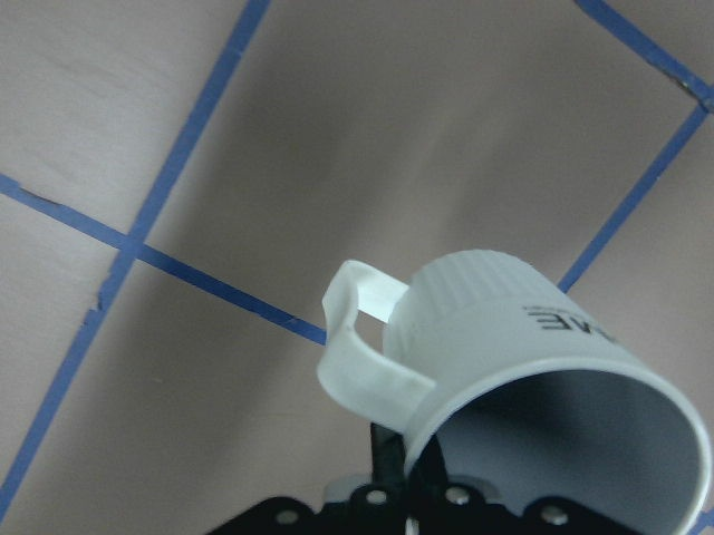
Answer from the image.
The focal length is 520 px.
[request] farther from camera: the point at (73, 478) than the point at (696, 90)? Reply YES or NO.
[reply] YES
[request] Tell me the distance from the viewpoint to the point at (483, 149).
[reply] 28.5cm
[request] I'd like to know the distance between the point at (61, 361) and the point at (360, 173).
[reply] 20.7cm
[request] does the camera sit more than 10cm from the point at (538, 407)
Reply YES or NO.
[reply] YES
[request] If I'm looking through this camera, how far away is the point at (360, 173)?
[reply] 28.3cm
